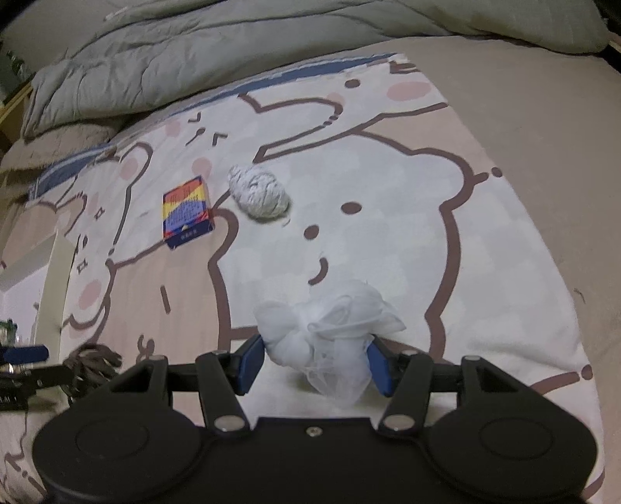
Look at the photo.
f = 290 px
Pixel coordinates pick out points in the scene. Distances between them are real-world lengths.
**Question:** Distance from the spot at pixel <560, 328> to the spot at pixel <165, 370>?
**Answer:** 250 mm

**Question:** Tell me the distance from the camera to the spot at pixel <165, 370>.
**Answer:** 78 mm

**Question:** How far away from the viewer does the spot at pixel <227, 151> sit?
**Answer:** 360 mm

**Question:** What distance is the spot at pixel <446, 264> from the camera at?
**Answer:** 223 mm

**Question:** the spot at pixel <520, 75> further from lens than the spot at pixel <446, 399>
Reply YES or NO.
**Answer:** YES

